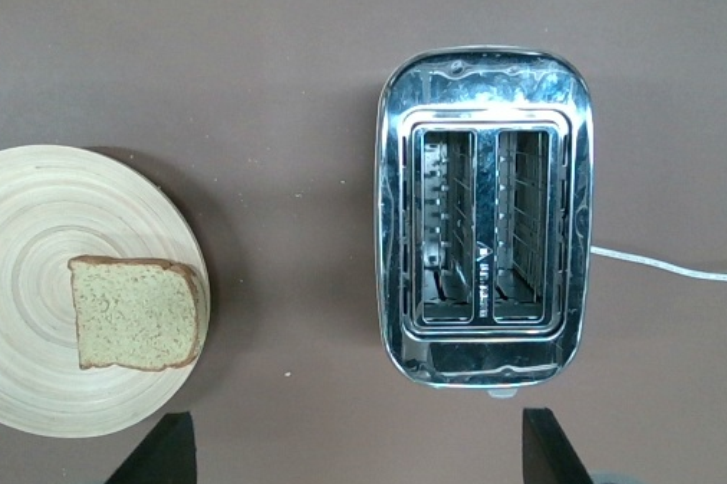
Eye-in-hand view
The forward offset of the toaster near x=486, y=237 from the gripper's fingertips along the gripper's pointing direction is 9 inches.
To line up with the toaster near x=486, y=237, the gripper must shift right.
